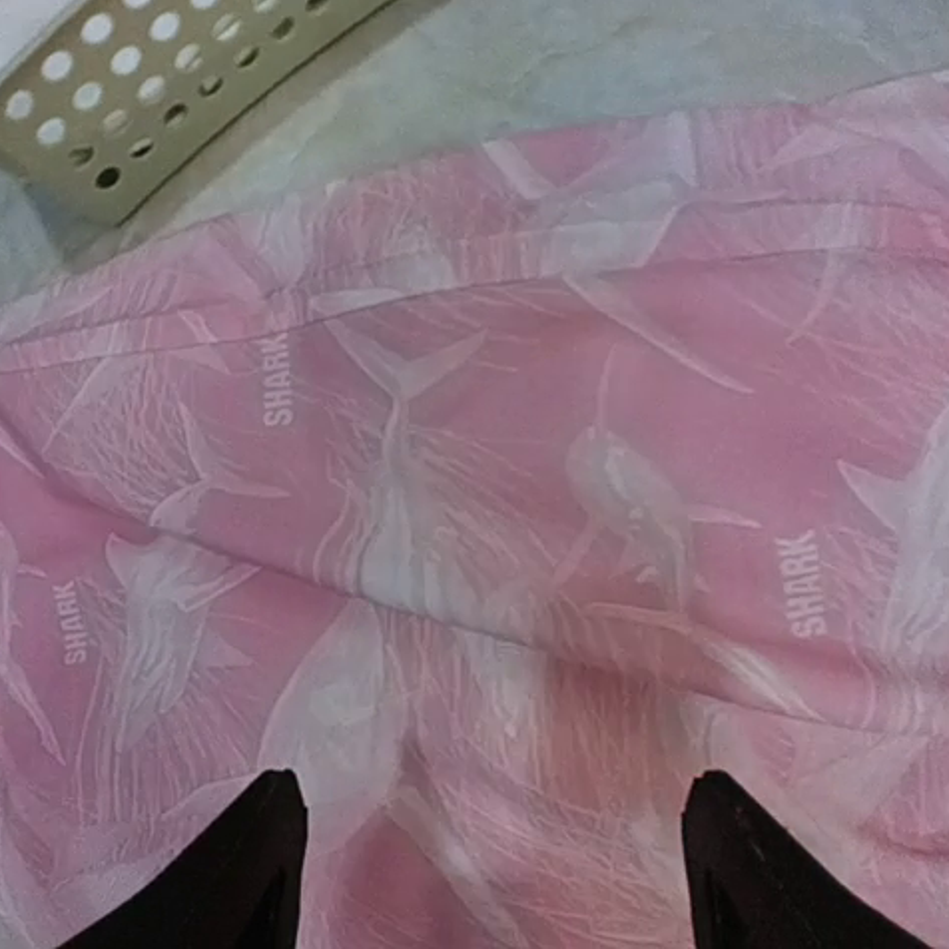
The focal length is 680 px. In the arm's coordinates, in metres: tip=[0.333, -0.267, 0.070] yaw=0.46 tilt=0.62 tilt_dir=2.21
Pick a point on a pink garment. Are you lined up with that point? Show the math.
Pink garment: at (511, 485)
Spot straight below the gripper: (529, 721)
Offset right in the picture: about -0.004 m
Offset up in the picture: about 0.059 m
Picture right, in the arm's axes = (cos(yaw), sin(yaw)) = (cos(0.46), sin(0.46)) = (0.896, 0.444)
Picture up, in the arm's axes = (-sin(yaw), cos(yaw)) = (-0.444, 0.896)
Move = offset right * picture right + offset up * picture up = -0.004 * (0.896, 0.444) + 0.059 * (-0.444, 0.896) = (-0.030, 0.051) m
Goal = tip + move = (0.333, -0.267) + (-0.030, 0.051) = (0.303, -0.216) m
Distance to move = sqrt((-0.030)^2 + 0.051^2) = 0.059 m
Lined up (within 0.02 m)? 0.059 >= 0.02, so no
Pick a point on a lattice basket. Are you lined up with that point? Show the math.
Lattice basket: at (134, 76)
Spot straight below the gripper: (529, 721)
Offset right in the picture: about -0.109 m
Offset up in the picture: about 0.174 m
Picture right, in the arm's axes = (cos(yaw), sin(yaw)) = (cos(0.46), sin(0.46)) = (0.896, 0.444)
Picture up, in the arm's axes = (-sin(yaw), cos(yaw)) = (-0.444, 0.896)
Move = offset right * picture right + offset up * picture up = -0.109 * (0.896, 0.444) + 0.174 * (-0.444, 0.896) = (-0.175, 0.108) m
Goal = tip + move = (0.333, -0.267) + (-0.175, 0.108) = (0.158, -0.159) m
Distance to move = sqrt((-0.175)^2 + 0.108^2) = 0.206 m
Lined up (within 0.02 m)? 0.206 >= 0.02, so no
